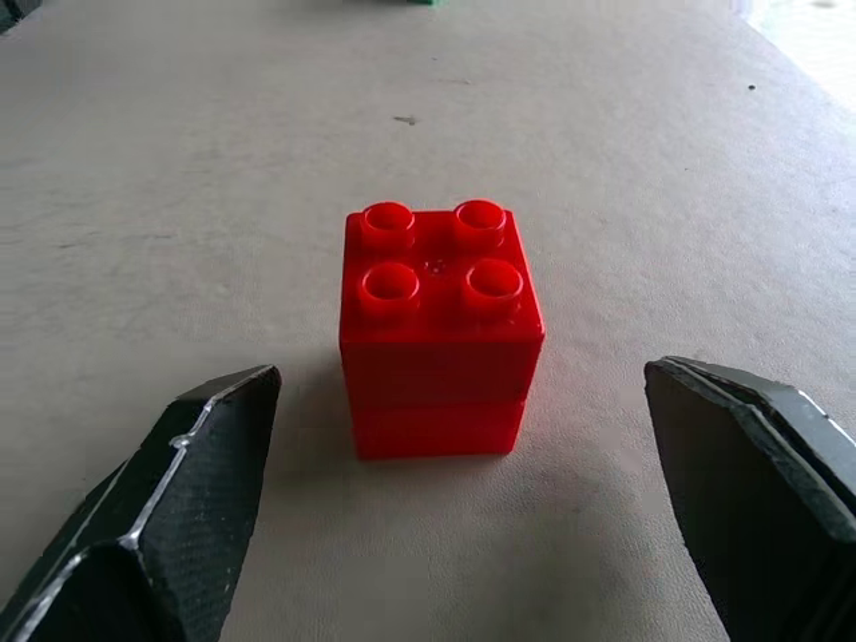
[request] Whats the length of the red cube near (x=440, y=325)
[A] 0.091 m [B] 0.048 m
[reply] B
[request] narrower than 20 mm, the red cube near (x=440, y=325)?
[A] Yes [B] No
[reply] B
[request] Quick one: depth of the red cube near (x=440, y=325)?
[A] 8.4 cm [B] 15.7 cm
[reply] A
